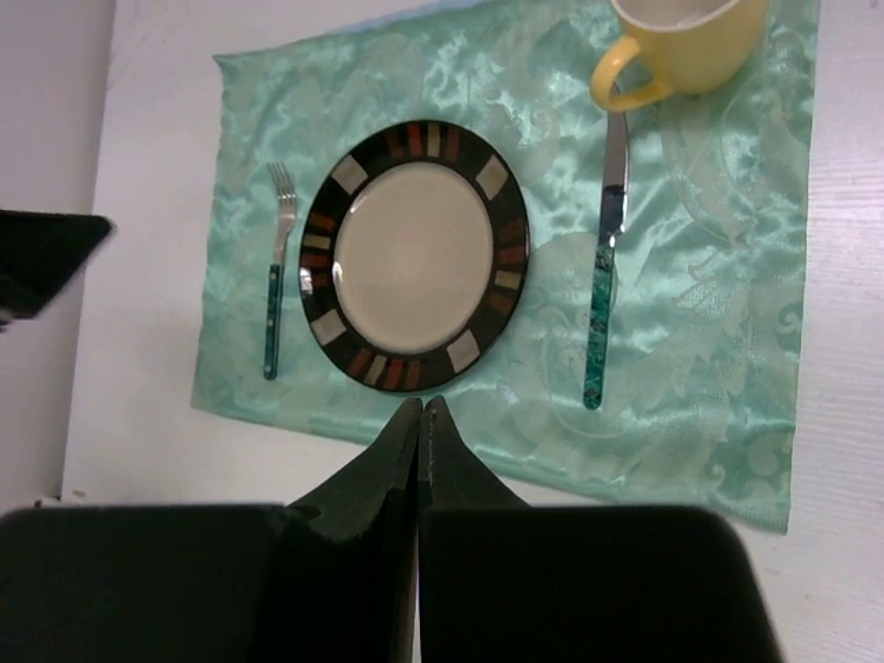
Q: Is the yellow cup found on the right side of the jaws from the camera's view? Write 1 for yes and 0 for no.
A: 1
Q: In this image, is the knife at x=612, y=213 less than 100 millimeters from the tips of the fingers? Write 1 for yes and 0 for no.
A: 0
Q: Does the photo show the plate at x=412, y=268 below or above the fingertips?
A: above
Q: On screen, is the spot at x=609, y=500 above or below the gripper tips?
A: below
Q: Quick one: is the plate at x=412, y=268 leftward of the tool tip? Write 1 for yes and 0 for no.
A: 1
